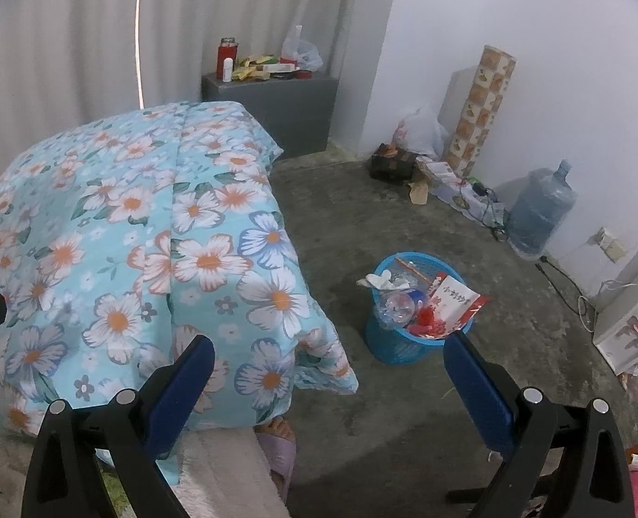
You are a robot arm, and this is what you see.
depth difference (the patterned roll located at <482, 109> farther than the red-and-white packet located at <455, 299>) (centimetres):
42
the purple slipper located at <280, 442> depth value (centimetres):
49
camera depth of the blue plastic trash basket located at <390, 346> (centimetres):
63
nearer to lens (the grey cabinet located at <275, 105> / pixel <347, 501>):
pixel <347, 501>
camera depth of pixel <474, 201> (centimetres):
115
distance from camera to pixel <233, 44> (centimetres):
90
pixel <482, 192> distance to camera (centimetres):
120
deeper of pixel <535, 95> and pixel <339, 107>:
pixel <339, 107>
